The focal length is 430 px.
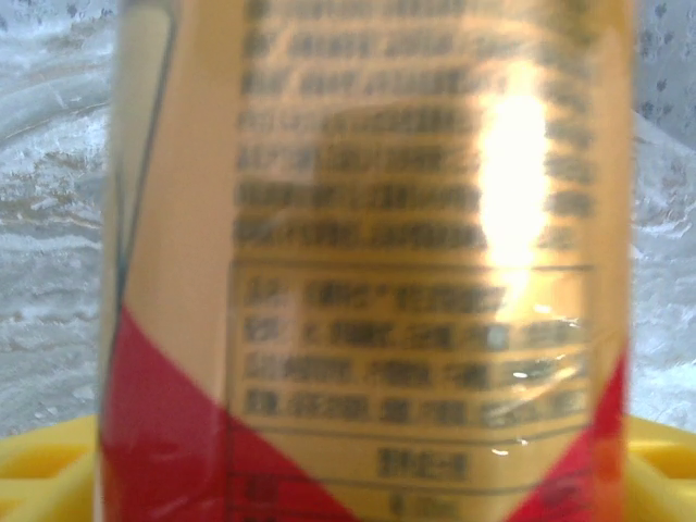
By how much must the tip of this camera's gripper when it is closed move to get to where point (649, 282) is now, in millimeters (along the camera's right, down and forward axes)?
(249, -18, 264)

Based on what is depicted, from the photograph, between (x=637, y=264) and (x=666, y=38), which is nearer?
(x=637, y=264)

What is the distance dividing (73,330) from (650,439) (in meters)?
0.277

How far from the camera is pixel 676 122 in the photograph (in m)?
0.543

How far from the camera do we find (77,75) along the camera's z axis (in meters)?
0.367

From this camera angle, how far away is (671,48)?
0.512 meters

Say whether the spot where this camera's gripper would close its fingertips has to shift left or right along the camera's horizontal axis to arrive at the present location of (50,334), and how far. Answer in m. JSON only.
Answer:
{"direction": "left", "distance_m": 0.176}

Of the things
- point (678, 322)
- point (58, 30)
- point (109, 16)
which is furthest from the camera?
point (109, 16)

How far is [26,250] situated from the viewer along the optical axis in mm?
269

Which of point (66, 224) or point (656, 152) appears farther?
point (656, 152)

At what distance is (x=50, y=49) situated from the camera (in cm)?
38.0

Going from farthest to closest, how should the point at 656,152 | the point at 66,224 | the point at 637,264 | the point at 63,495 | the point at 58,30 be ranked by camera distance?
the point at 656,152 > the point at 58,30 > the point at 637,264 > the point at 66,224 > the point at 63,495

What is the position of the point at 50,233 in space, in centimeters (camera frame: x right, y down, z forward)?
(-20.0, -1.9, 27.9)

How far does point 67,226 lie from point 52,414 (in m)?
0.126

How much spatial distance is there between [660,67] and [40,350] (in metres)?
0.697

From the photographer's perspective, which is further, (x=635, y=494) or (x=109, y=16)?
(x=109, y=16)

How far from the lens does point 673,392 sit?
0.300 m

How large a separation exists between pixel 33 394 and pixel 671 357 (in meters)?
0.420

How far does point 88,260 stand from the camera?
27.3 centimetres

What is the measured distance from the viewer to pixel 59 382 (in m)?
0.231

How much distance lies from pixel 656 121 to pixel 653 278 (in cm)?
31.6

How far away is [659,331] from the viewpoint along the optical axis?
0.329 metres

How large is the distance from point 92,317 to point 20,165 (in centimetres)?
14.2

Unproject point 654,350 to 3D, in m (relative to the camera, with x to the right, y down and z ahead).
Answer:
(0.226, 0.067, 0.318)

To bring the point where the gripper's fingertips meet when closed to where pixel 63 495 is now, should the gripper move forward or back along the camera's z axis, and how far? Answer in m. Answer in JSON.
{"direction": "back", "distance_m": 0.023}

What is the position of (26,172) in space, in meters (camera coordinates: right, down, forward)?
(-0.234, -0.064, 0.302)

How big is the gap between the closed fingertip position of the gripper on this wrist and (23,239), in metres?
0.285
